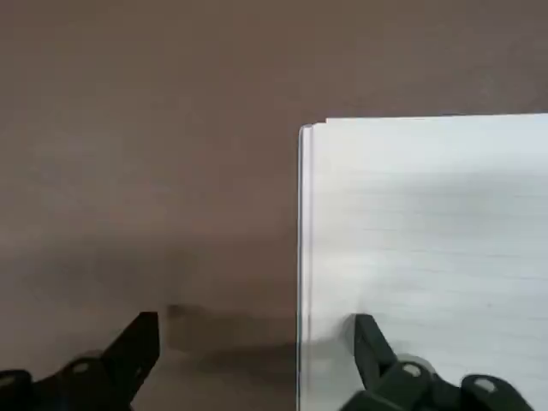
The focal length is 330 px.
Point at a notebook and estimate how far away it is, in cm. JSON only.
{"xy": [423, 211], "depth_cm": 13.9}
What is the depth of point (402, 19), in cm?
14.4
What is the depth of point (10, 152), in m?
0.163
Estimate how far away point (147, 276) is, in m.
0.158
